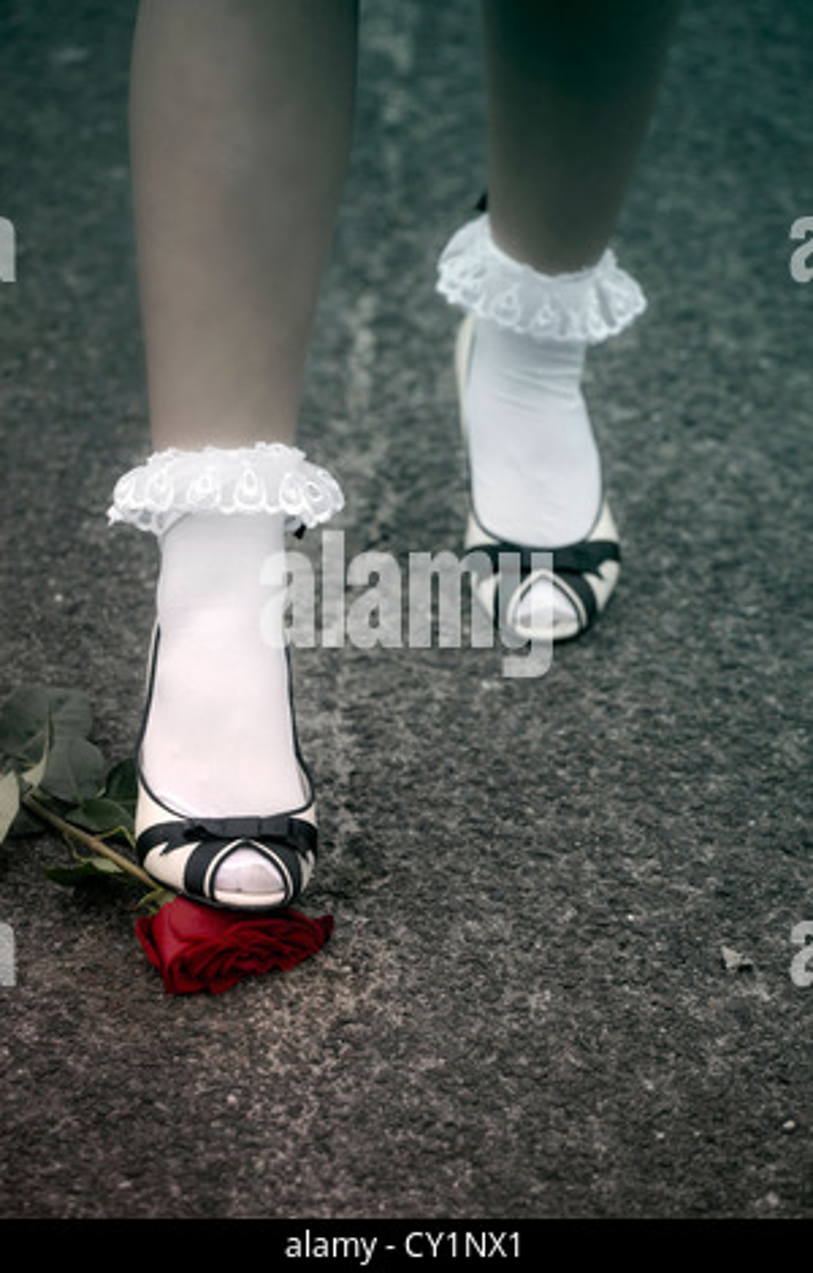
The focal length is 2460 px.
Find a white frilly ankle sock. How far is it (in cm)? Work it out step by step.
Location: (226, 635)
Endpoints: (220, 450), (226, 889)
Size in pixels = √((226 − 220)² + (889 − 450)²) = 439 px
Real size ≈ 19.4 cm
Depth = focal length × real size / size in pixels = 2460 × 19.4 / 439 = 108.7 cm
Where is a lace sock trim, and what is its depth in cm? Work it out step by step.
Location: (226, 486)
Endpoints: (115, 491), (337, 483)
Size in pixels = √((337 − 115)² + (491 − 483)²) = 222 px
Real size ≈ 9.7 cm
Depth = focal length × real size / size in pixels = 2460 × 9.7 / 222 = 107.5 cm
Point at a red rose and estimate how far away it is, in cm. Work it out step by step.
Location: (226, 943)
Endpoints: (144, 949), (329, 935)
Size in pixels = √((329 − 144)² + (949 − 935)²) = 186 px
Real size ≈ 8.0 cm
Depth = focal length × real size / size in pixels = 2460 × 8.0 / 186 = 105.8 cm
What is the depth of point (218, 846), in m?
1.07
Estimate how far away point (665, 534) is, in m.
1.36
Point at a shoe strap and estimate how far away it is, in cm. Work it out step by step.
Location: (231, 832)
Endpoints: (139, 835), (315, 830)
Size in pixels = √((315 − 139)² + (835 − 830)²) = 176 px
Real size ≈ 7.7 cm
Depth = focal length × real size / size in pixels = 2460 × 7.7 / 176 = 107.6 cm
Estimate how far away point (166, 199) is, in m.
1.06
